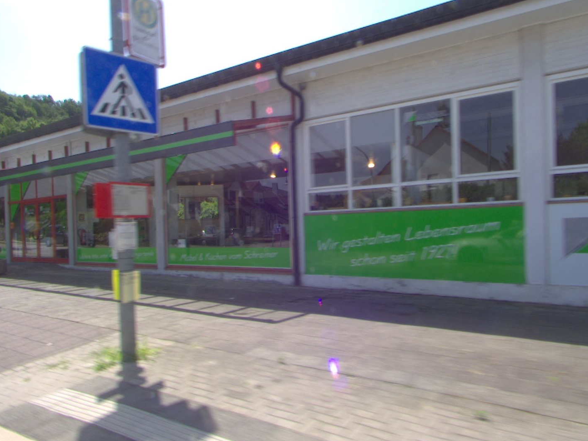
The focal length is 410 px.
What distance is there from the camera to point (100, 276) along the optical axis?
37.3 ft

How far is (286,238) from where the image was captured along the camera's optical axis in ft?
33.4

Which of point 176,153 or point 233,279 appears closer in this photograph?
point 176,153

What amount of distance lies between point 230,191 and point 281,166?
18.7 ft

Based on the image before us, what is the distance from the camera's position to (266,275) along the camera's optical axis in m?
9.31

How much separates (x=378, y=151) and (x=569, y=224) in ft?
12.6

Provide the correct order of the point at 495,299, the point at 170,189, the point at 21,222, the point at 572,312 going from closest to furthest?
the point at 572,312, the point at 495,299, the point at 170,189, the point at 21,222

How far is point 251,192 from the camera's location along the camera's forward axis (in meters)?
16.8

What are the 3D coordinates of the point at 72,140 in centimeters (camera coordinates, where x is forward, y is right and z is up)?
(1360, -725, 252)

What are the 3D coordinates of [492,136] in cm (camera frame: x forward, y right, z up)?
(1165, 566, 229)

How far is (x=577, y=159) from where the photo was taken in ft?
41.2

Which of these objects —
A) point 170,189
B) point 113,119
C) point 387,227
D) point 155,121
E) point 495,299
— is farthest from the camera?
point 170,189

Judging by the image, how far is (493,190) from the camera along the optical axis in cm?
1323

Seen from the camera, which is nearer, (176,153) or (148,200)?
(176,153)

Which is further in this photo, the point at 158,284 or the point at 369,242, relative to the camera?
the point at 158,284

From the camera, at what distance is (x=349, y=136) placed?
8.35 meters

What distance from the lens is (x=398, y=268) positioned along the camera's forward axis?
767 cm

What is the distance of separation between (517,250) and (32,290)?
966 centimetres

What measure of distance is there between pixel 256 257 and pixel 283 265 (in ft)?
2.61

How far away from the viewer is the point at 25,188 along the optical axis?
15.6 m

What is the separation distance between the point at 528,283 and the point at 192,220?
9.96 m

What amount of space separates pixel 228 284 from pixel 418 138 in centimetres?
525

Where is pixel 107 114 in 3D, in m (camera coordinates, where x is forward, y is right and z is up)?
(4.05, -1.82, 0.99)
